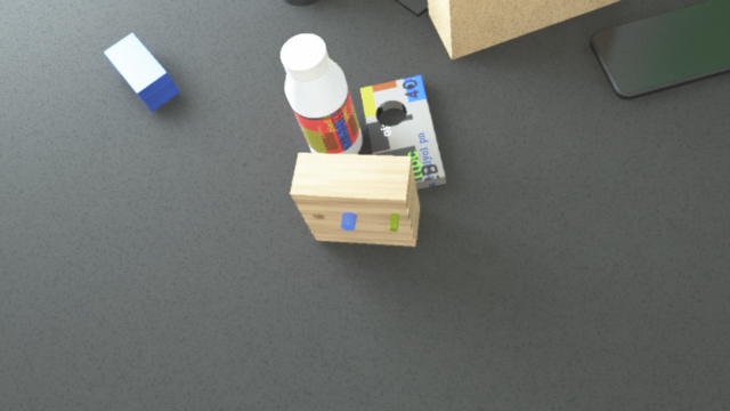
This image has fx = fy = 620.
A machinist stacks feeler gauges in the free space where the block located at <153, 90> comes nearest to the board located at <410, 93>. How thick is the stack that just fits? About 16.7 centimetres.
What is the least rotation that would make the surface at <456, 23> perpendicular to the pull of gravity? About 90°.
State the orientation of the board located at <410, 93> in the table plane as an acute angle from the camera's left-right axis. About 82°.
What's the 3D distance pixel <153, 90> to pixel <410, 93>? About 22.2 centimetres.
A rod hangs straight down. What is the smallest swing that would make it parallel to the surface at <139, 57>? About 90°.
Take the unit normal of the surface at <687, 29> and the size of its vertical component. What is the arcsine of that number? About 90°.
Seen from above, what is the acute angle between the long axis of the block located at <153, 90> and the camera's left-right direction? About 51°.
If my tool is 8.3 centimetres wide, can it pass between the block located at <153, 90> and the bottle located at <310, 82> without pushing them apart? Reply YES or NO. YES.
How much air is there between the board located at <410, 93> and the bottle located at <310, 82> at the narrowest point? About 0.6 centimetres.
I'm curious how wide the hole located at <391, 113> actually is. About 2.5 centimetres.
